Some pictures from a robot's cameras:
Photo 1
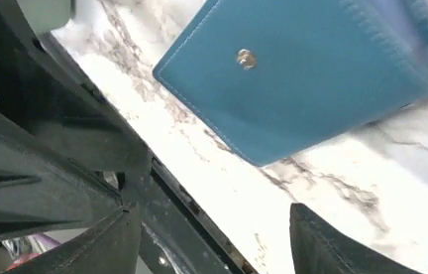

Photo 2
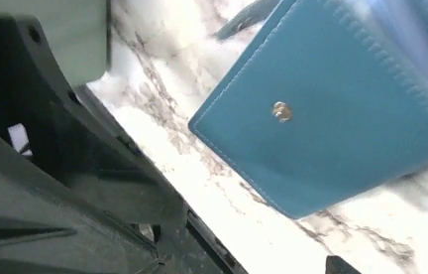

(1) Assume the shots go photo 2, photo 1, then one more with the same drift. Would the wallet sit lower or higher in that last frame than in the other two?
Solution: higher
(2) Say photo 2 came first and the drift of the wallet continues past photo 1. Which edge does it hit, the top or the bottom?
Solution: the top
